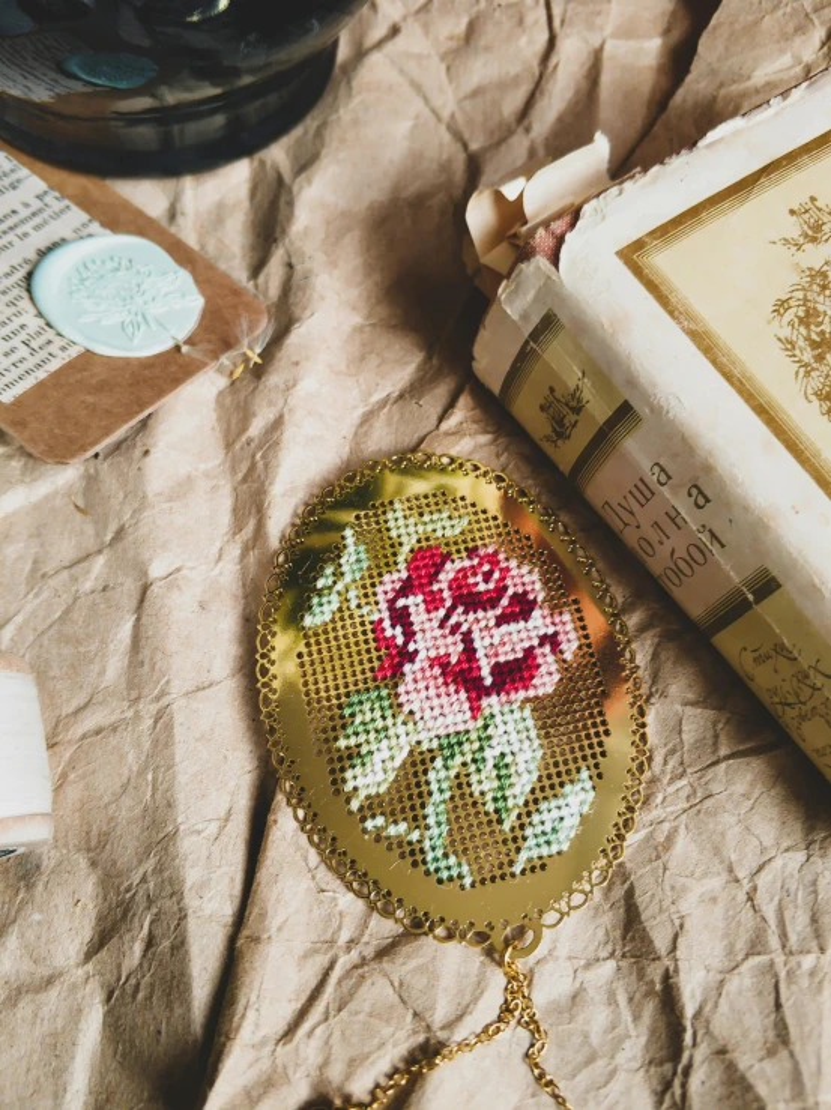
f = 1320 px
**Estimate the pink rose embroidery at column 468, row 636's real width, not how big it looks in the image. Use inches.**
The pink rose embroidery at column 468, row 636: about 1.3 inches.

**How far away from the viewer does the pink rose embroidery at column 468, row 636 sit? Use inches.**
Estimated at 8.1 inches.

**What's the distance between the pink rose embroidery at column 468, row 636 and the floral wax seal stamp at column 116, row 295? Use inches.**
Just about 3.2 inches.

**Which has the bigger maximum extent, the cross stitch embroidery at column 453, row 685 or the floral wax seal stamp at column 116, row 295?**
That's the cross stitch embroidery.

